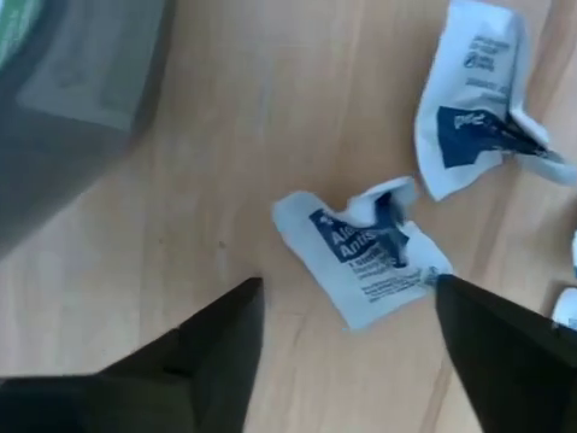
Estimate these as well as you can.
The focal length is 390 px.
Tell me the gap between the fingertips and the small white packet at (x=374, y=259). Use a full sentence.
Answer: The small white packet at (x=374, y=259) sits 0.4 inches from the gripper's fingertips.
